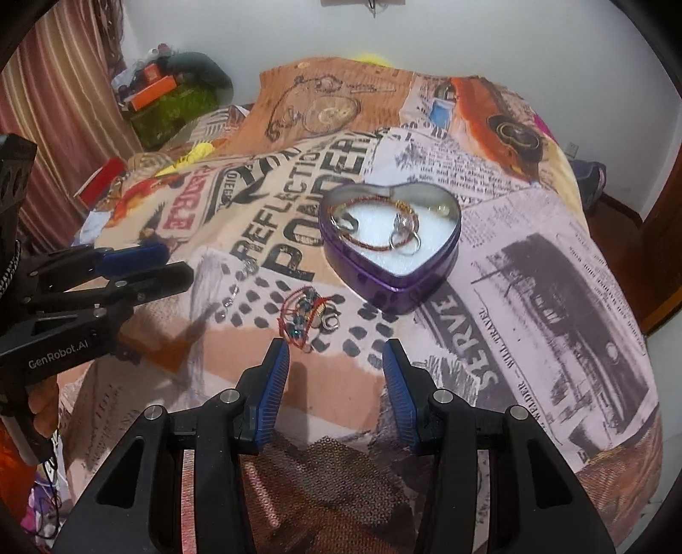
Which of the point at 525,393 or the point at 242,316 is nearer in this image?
the point at 525,393

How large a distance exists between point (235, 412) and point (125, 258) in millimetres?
134

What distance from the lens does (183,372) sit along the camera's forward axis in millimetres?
134

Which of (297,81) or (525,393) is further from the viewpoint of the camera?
(297,81)

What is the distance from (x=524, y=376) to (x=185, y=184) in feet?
1.32

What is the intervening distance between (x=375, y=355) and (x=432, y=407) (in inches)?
2.71

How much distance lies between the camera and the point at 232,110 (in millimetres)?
832

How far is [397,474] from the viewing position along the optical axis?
8.5 cm

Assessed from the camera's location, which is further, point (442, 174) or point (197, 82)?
point (197, 82)

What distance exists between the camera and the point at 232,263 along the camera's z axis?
188 mm

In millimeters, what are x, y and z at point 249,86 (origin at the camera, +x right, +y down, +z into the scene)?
(-512, -1216, 1251)

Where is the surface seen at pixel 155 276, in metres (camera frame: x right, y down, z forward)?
(-0.093, -0.003, 0.116)

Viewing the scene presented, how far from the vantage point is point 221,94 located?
1.31 meters

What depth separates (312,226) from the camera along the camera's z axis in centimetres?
21.4

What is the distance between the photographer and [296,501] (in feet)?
0.26

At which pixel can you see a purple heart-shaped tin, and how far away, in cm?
(420, 279), 13.7 cm

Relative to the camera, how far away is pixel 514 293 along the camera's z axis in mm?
144

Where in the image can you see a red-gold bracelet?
[375,245]

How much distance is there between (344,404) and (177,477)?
3.45 inches
